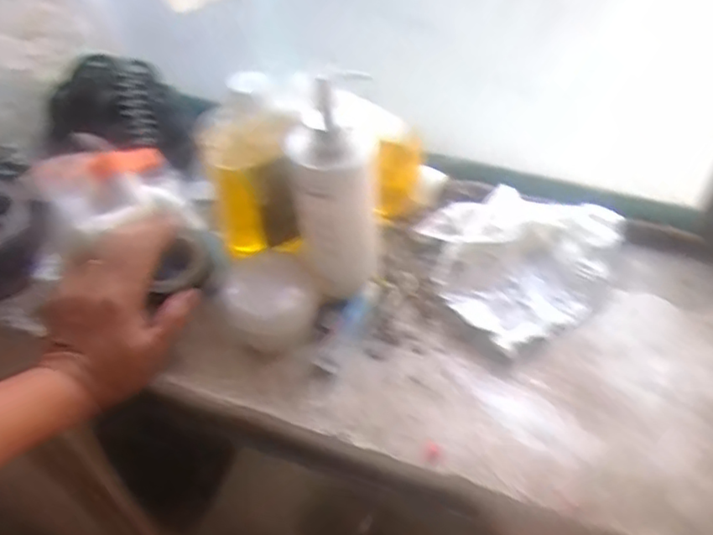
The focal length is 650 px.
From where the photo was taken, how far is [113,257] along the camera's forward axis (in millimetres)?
490

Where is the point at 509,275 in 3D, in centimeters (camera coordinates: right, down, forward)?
(11.5, 0.6, 48.6)

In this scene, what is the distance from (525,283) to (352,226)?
140 mm

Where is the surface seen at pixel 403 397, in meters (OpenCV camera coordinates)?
(0.033, 0.089, 0.444)

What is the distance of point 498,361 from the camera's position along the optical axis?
1.492 ft

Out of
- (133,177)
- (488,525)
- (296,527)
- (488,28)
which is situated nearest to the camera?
(488,525)

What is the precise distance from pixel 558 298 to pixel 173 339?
0.949 feet

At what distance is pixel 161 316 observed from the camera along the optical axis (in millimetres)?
467

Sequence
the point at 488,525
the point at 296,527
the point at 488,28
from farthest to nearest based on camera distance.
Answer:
1. the point at 296,527
2. the point at 488,28
3. the point at 488,525

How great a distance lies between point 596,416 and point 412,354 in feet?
0.429

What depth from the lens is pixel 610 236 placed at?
1.667 ft

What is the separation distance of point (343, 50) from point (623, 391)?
0.330 meters

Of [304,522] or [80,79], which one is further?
[304,522]

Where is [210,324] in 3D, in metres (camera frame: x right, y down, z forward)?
(-0.109, 0.043, 0.481)

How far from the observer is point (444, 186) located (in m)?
0.544

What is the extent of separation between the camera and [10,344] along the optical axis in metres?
0.534

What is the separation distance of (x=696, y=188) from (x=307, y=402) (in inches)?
13.37

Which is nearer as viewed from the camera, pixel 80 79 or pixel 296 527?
pixel 80 79

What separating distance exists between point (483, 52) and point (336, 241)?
0.609ft

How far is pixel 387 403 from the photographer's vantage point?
442 millimetres

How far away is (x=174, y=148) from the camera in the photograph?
1.909 feet

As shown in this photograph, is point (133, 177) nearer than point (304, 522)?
Yes

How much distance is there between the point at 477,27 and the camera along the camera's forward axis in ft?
1.575
